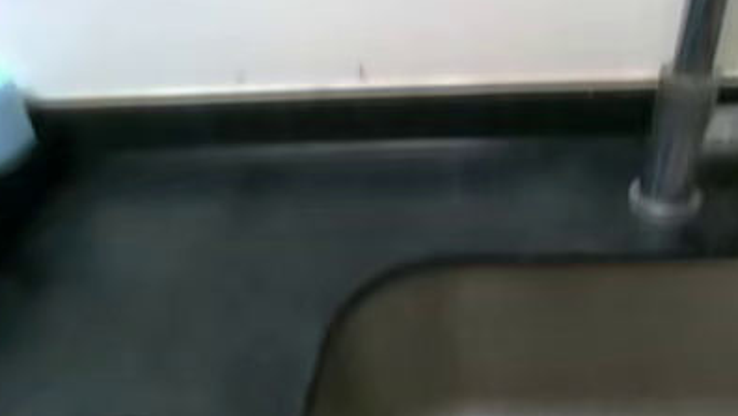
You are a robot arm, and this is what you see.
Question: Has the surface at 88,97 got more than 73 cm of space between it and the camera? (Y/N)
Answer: N

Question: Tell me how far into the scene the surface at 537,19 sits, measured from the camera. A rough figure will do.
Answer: roughly 46 cm

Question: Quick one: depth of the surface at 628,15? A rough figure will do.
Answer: roughly 44 cm

